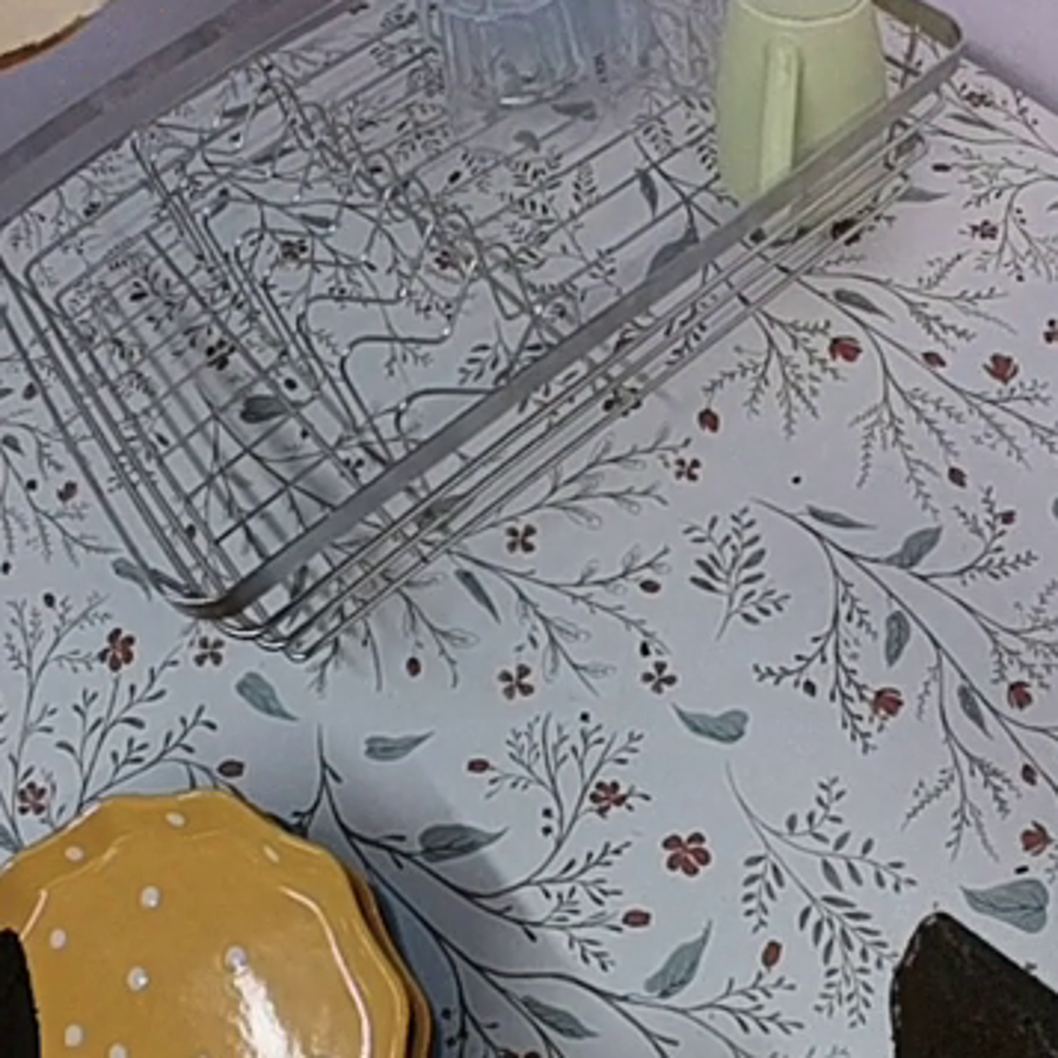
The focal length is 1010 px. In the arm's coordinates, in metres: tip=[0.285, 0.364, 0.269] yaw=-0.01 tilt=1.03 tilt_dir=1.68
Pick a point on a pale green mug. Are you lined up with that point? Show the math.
Pale green mug: at (804, 69)
Going straight down, the gripper lands at: (618, 1037)
Gap right in the picture ≈ 0.121 m
Gap up in the picture ≈ 0.330 m
Picture right, in the arm's axes = (cos(yaw), sin(yaw)) = (cos(-0.01), sin(-0.01)) = (1.000, -0.010)
Picture up, in the arm's axes = (-sin(yaw), cos(yaw)) = (0.010, 1.000)
Move = gap right × picture right + gap up × picture up = 0.121 × (1.000, -0.010) + 0.330 × (0.010, 1.000) = (0.124, 0.329) m
New position = tip + move = (0.285, 0.364) + (0.124, 0.329) = (0.409, 0.693) m
Distance to move = √(0.124² + 0.329²) = 0.352 m
Lined up (within 0.02 m)? 0.352 ≥ 0.02, so no
